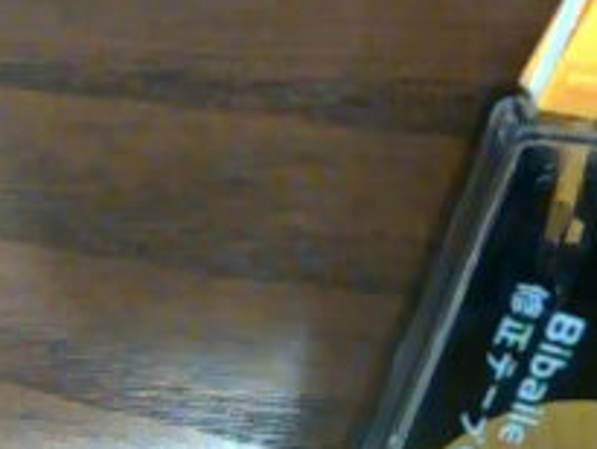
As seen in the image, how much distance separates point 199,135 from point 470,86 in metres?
0.022

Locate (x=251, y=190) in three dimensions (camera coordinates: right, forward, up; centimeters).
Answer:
(-0.4, 7.9, 0.3)

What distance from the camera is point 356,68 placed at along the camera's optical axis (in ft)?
0.244

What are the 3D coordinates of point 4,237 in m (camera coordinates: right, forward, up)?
(-0.025, 0.082, -0.001)

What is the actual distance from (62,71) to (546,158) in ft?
0.126

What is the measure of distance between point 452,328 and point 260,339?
22 millimetres

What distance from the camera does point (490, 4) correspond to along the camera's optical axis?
2.82 inches

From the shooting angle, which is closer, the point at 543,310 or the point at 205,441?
the point at 543,310

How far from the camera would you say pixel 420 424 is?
0.233ft

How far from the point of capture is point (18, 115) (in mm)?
78

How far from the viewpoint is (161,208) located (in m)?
0.080

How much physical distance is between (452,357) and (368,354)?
0.053 ft

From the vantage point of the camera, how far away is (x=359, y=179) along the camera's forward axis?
7.8cm

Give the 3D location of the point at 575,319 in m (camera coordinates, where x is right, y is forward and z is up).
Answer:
(0.020, 0.067, -0.007)

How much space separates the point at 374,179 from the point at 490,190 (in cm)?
1.5

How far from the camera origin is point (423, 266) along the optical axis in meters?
0.081

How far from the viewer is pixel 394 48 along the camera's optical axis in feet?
0.241

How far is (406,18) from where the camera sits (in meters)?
0.073
